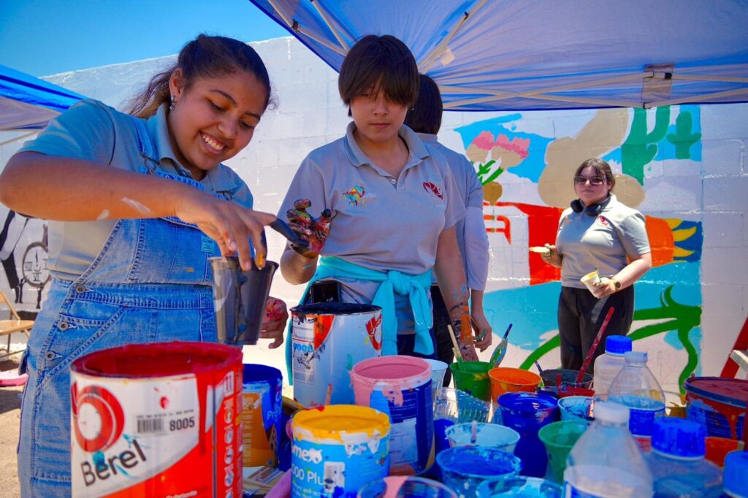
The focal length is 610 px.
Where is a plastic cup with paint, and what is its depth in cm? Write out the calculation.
Position in the image: (529, 426)
Opposite edges: (524, 393), (536, 476)
Size in pixels = sqrt((536 - 524)**2 + (476 - 393)**2) = 84 px
Actual size ~ 13.5 cm
Distance from the camera = focal length * actual size / size in pixels = 610 * 13.5 / 84 = 98.0 cm
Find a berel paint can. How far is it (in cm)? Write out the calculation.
Position in the image: (400, 405)
Opposite edges: (382, 355), (423, 469)
Size in pixels = sqrt((423 - 382)**2 + (469 - 355)**2) = 121 px
Actual size ~ 17.9 cm
Distance from the camera = focal length * actual size / size in pixels = 610 * 17.9 / 121 = 90.2 cm
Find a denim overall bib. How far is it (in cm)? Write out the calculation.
Position in the image: (111, 315)
Opposite edges: (21, 489), (197, 184)
Size in pixels = sqrt((197 - 21)**2 + (489 - 184)**2) = 352 px
Actual size ~ 60.0 cm
Distance from the camera = focal length * actual size / size in pixels = 610 * 60.0 / 352 = 104.0 cm
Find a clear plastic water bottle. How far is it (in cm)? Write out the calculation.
Position in the image: (639, 396)
Opposite edges: (630, 350), (649, 450)
Size in pixels = sqrt((649 - 630)**2 + (450 - 350)**2) = 102 px
Actual size ~ 17.6 cm
Distance from the camera = focal length * actual size / size in pixels = 610 * 17.6 / 102 = 105.3 cm
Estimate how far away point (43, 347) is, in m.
1.004
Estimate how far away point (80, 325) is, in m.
1.019
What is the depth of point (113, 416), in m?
0.679
